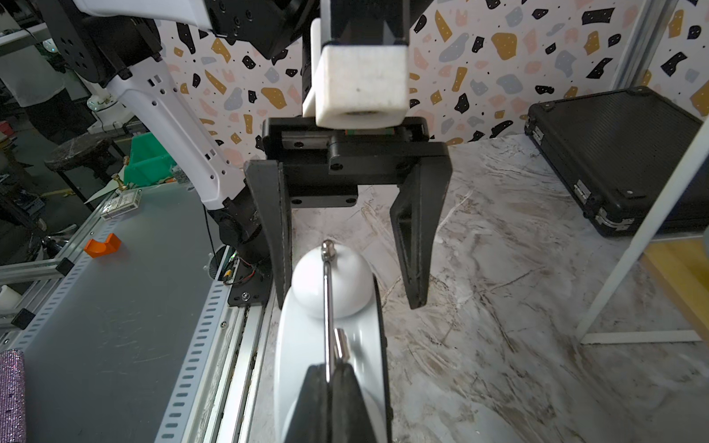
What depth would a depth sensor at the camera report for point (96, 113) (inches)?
about 42.7 inches
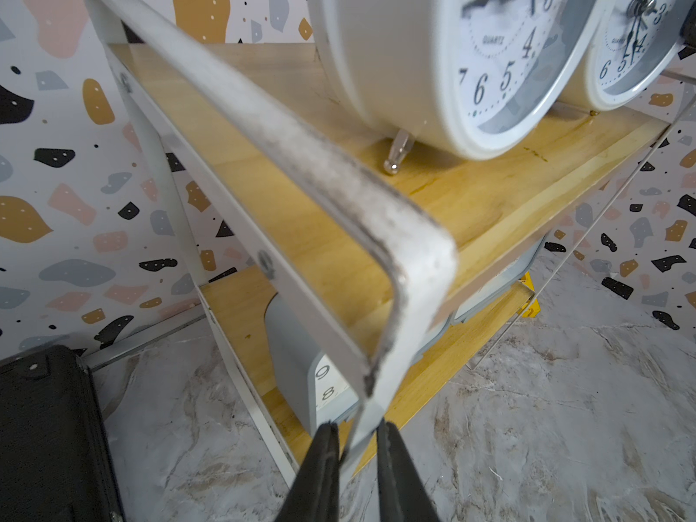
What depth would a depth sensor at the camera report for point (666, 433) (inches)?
about 15.3 inches
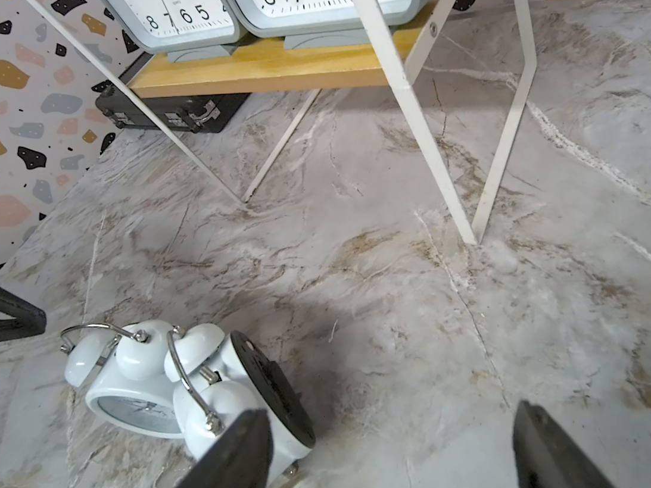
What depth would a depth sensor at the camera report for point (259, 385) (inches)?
about 9.7 inches
